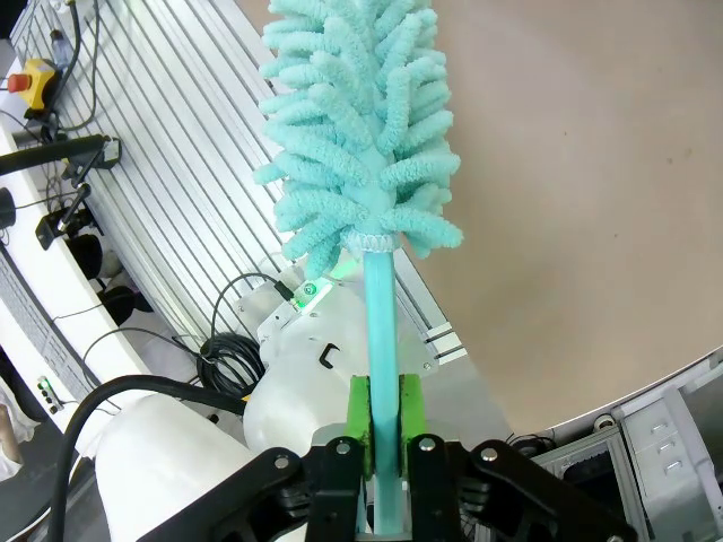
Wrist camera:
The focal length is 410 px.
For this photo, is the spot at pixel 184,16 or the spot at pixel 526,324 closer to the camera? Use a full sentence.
In the depth comparison of the spot at pixel 184,16 and the spot at pixel 526,324, the closer one is the spot at pixel 526,324.
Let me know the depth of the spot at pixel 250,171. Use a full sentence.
The camera sees the spot at pixel 250,171 at a depth of 53.7cm.
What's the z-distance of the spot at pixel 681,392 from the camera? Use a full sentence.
From where the picture was taken, the spot at pixel 681,392 is about 120.6cm away.
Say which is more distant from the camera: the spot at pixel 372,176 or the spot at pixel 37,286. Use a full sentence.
Of the spot at pixel 372,176 and the spot at pixel 37,286, the one farther from the camera is the spot at pixel 37,286.
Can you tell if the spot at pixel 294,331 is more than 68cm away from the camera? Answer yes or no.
No.
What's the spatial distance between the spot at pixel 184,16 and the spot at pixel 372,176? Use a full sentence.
The direct distance between the spot at pixel 184,16 and the spot at pixel 372,176 works out to 56.0cm.
